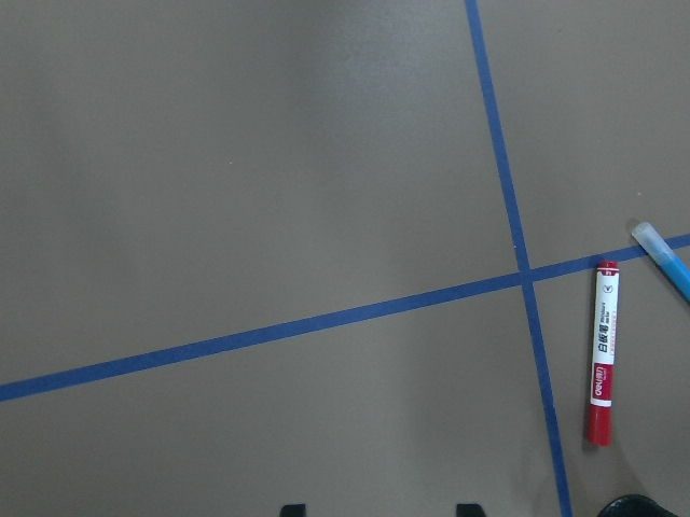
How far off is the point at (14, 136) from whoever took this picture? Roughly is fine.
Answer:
The camera is 31 cm from the point at (14, 136).
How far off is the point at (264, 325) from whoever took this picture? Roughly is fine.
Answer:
The camera is 34 cm from the point at (264, 325).
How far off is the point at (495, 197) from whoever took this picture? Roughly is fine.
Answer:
The camera is 39 cm from the point at (495, 197).
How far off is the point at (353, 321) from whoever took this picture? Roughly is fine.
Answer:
The camera is 36 cm from the point at (353, 321).
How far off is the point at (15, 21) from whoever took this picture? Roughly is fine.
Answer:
The camera is 31 cm from the point at (15, 21).
